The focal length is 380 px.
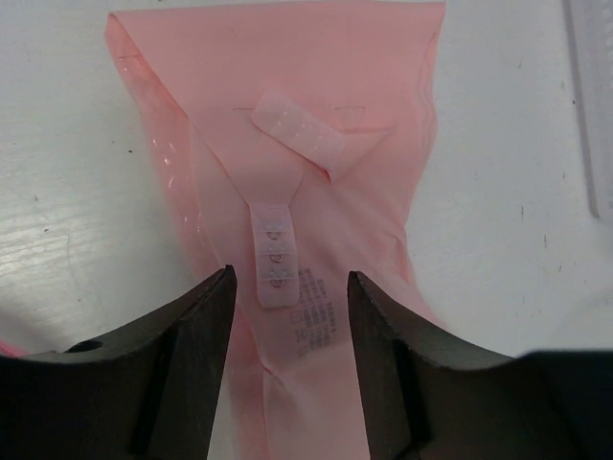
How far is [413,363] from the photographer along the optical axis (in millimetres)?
63

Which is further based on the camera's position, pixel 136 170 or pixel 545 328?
pixel 545 328

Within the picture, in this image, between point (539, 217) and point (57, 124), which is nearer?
point (57, 124)

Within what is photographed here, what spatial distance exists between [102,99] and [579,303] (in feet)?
1.250

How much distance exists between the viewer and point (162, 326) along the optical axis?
88 mm

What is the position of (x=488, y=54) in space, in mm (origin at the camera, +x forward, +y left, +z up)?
(273, -135, 131)

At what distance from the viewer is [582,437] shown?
2.9 cm

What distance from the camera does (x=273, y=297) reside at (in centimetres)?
16.2

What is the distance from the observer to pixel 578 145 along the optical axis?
318mm

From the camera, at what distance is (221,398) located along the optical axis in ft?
0.626

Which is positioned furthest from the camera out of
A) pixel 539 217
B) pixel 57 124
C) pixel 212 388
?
pixel 539 217

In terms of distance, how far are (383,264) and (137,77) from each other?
156 mm

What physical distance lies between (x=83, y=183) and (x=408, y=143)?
6.75 inches

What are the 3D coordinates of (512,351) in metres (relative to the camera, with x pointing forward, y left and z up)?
(0.283, -0.158, -0.090)

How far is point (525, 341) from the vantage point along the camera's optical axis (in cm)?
28.9

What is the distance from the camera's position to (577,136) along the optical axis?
0.317 metres

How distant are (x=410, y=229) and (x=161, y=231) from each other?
151 millimetres
